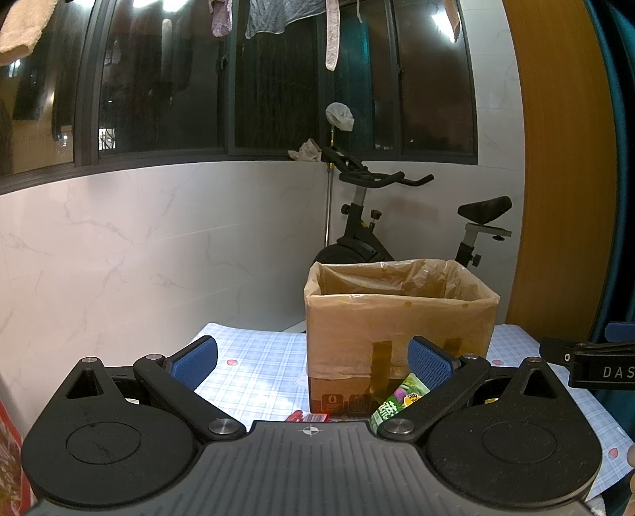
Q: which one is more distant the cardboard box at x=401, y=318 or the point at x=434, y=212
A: point at x=434, y=212
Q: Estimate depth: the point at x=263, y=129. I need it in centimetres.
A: 160.9
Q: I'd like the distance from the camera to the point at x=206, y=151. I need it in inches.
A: 50.9
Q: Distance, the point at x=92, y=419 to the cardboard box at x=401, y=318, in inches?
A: 12.7
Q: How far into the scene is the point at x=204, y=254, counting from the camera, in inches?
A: 48.6
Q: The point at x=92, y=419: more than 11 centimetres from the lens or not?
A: No.
